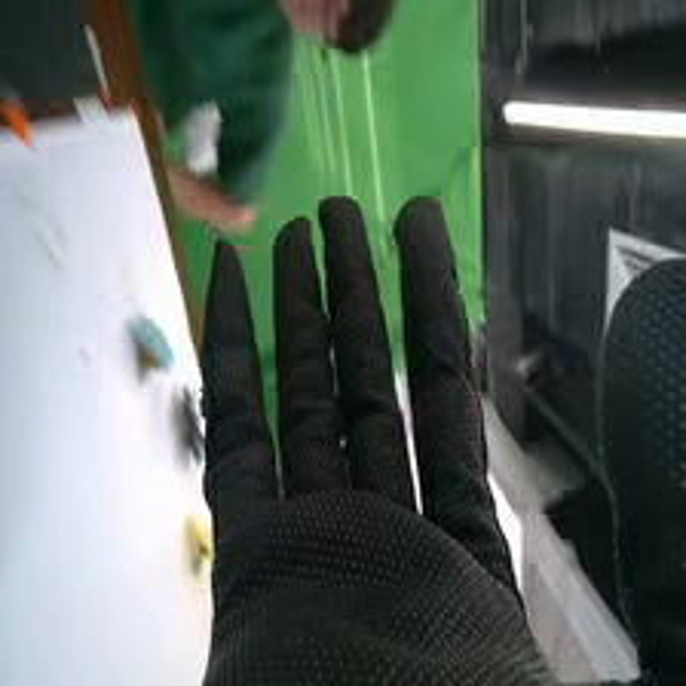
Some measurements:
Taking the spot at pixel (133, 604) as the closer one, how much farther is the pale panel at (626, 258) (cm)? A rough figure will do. approx. 158 cm
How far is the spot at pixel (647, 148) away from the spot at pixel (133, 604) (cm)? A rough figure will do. approx. 229 cm
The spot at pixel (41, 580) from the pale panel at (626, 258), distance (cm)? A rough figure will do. approx. 233 cm
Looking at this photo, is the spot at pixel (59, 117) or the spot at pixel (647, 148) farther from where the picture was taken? the spot at pixel (647, 148)
